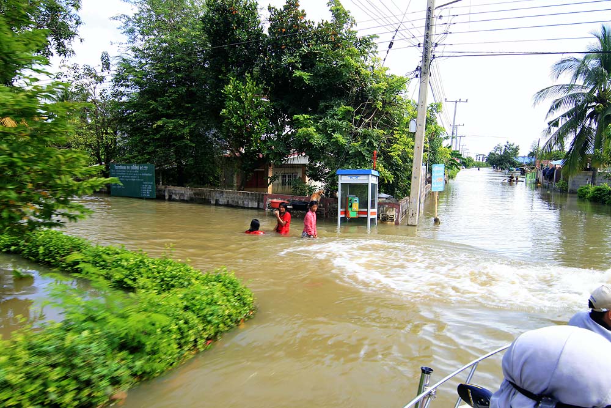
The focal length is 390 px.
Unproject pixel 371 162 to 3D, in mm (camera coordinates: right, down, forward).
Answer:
(2704, -1695, 15820)

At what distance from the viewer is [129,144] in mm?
24250

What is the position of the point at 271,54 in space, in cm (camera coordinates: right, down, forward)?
(-169, -748, 1938)

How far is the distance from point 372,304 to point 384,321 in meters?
0.68

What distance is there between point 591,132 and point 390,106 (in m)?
16.9

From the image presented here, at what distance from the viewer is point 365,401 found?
375 cm

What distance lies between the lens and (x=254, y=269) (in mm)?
8383

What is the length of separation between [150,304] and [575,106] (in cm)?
2949

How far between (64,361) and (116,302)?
919 mm

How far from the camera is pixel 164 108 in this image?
22.6 meters

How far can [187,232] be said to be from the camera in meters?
12.8

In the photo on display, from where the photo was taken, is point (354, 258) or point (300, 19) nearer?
point (354, 258)

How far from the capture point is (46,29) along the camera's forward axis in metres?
5.27

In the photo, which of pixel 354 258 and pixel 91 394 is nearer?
pixel 91 394

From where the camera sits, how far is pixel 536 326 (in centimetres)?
556

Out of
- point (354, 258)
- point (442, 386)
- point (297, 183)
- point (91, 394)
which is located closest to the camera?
point (91, 394)

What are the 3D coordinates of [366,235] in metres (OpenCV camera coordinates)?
(2.01, 1.04, 12.68)

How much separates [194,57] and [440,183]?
50.1 feet

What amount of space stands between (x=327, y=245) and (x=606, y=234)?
10650 mm

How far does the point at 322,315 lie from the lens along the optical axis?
19.2 ft

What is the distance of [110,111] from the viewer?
2533cm

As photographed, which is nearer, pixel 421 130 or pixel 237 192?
pixel 421 130

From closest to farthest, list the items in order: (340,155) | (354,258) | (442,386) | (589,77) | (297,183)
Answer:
(442,386) < (354,258) < (340,155) < (297,183) < (589,77)
